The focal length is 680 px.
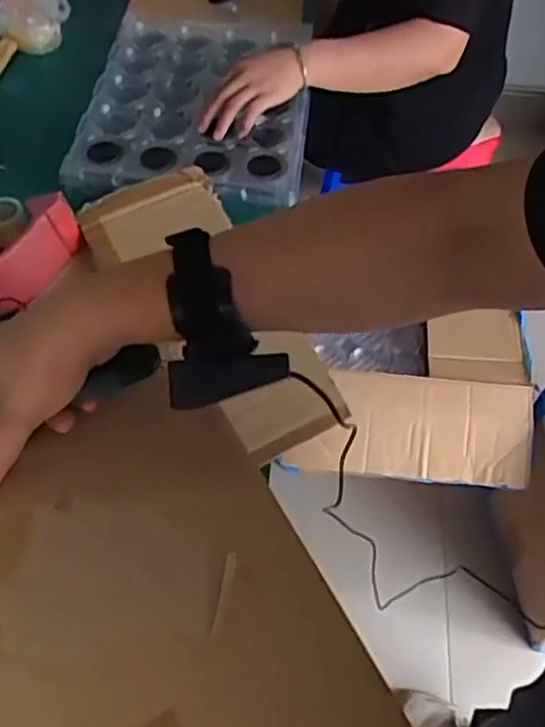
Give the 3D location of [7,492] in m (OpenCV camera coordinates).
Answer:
(-0.149, 0.072, 0.399)

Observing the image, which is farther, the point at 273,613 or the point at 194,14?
the point at 194,14

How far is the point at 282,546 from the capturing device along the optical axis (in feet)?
1.307

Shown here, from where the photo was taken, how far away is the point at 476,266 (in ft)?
1.141

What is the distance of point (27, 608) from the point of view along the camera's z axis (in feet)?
1.198

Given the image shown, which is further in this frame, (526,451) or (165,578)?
(526,451)

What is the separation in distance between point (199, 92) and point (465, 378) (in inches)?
23.71

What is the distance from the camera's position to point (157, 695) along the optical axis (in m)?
0.349

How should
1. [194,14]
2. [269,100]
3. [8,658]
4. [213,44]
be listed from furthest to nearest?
[194,14] > [213,44] > [269,100] > [8,658]

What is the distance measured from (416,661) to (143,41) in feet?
3.657

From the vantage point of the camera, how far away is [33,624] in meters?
0.360

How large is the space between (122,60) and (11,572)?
2.689 feet

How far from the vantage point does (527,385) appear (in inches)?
42.19

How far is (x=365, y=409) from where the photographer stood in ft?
3.538

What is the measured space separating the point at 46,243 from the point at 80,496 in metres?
0.450

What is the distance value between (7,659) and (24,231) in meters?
0.529

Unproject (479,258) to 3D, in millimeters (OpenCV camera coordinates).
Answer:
(109, -55, 344)

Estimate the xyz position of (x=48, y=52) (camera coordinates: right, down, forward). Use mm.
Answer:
(-347, -486, 1045)

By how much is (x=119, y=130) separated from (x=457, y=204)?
27.46 inches

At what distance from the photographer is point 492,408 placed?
106.4 cm

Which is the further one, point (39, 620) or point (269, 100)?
point (269, 100)

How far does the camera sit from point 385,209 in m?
0.350

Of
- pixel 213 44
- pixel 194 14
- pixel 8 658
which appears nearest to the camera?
pixel 8 658
